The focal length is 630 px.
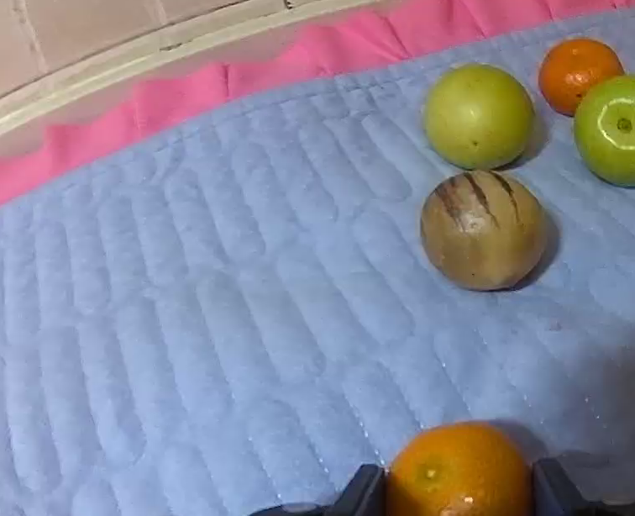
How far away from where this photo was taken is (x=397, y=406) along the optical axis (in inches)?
7.28

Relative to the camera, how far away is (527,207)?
0.197 m

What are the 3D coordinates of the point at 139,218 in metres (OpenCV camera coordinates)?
(-0.077, -0.018, 0.262)

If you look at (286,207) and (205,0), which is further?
(205,0)

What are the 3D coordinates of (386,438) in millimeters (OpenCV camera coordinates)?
(20, 53, 179)

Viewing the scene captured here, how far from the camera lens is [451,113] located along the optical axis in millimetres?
242

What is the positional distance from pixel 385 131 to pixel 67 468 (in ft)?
0.630

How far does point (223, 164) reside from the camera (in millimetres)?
275

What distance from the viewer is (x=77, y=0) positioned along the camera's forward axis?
0.312 metres

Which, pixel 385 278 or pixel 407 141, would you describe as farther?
pixel 407 141

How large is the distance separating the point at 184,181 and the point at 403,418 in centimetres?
14.8

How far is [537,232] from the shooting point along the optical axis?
0.198 metres

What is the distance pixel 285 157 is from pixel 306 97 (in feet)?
0.146

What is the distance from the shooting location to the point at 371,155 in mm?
269

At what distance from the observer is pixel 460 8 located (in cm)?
34.1

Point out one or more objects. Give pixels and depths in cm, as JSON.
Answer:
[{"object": "small tangerine", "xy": [459, 509], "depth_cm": 12.9}, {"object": "striped brown fruit", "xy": [483, 229], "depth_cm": 19.4}, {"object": "blue quilted mat", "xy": [119, 329], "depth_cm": 22.1}]

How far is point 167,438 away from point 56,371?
0.178 ft

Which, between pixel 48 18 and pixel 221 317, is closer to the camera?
pixel 221 317
